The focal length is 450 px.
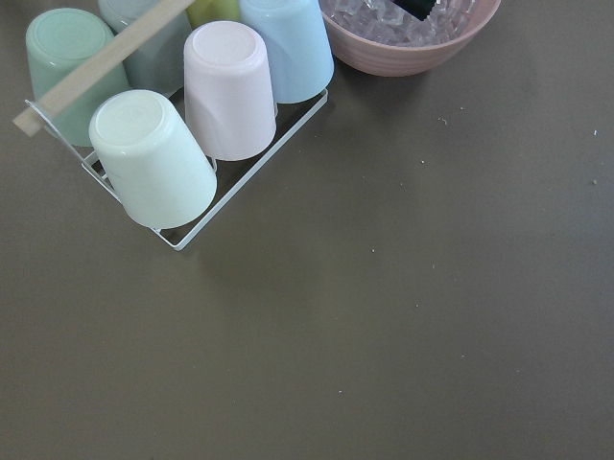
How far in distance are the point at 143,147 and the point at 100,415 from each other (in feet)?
0.794

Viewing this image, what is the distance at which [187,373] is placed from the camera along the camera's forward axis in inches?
15.43

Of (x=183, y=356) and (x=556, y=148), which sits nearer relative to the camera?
(x=183, y=356)

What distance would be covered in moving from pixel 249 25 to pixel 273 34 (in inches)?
0.73

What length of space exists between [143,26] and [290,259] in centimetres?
22.7

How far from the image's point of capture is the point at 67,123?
0.330 metres

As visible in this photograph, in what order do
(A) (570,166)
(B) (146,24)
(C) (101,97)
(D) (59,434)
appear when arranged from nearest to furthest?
(B) (146,24), (C) (101,97), (D) (59,434), (A) (570,166)

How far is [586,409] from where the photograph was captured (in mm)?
397

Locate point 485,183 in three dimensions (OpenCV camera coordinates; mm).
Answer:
(183, -50, 458)

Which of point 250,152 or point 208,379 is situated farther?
point 208,379

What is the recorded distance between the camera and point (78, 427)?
37.5 centimetres

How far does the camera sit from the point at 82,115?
328 millimetres

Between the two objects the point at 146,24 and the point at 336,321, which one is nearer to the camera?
the point at 146,24

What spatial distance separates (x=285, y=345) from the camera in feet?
1.320

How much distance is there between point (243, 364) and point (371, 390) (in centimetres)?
11.6

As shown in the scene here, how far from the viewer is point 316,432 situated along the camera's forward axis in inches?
15.04

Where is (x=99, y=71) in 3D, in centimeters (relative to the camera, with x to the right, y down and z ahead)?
(-13.6, -10.6, 29.1)

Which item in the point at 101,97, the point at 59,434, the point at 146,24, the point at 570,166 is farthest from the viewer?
the point at 570,166

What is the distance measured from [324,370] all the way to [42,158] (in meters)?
0.346

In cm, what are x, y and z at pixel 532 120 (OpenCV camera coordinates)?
(24.4, -12.2, 48.2)

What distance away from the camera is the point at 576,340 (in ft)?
1.359

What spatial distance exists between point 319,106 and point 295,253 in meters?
0.163

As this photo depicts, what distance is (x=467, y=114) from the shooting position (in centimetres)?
48.1
